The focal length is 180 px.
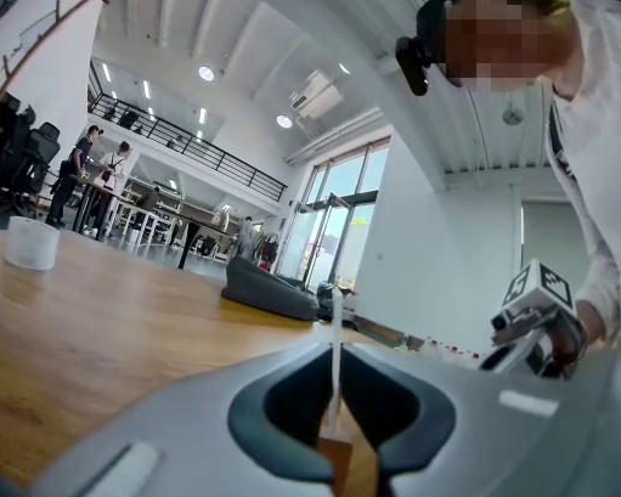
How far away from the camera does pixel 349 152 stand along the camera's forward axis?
4.90 meters

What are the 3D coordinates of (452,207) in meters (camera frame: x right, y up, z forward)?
(1.987, 0.601, 2.112)

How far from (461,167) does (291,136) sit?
5.94 metres

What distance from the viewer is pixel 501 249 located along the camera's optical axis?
1485mm

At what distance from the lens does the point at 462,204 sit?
6.561 ft

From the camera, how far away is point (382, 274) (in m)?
2.75

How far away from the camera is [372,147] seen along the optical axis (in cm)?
425.0

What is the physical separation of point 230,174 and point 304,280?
171.11 inches

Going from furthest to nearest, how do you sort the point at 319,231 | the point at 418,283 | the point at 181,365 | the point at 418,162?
the point at 319,231
the point at 418,283
the point at 418,162
the point at 181,365

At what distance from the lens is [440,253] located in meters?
2.11

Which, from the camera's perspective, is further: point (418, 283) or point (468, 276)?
point (418, 283)

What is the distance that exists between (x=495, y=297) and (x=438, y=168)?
1.79 metres

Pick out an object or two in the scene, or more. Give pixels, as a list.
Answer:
- card [336, 349]

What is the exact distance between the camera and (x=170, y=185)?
557.1cm

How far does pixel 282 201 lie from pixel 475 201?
5.67 meters

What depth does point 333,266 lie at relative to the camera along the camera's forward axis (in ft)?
13.17

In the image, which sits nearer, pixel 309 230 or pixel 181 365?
pixel 181 365

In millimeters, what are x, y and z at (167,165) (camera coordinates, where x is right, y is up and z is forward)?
(-4319, 2452, 4562)
